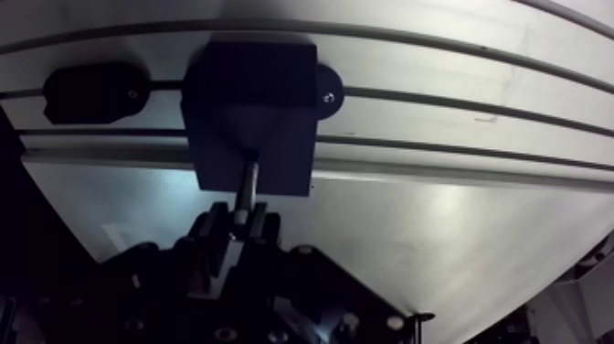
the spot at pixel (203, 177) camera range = 218 millimeters
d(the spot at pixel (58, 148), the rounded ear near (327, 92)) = 279 millimeters
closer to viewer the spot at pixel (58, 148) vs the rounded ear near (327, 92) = the rounded ear near (327, 92)
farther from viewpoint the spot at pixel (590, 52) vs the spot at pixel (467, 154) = the spot at pixel (467, 154)
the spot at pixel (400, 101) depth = 256 millimeters
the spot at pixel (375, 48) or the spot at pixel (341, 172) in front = the spot at pixel (375, 48)
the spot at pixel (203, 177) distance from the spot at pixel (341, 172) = 132 millimeters
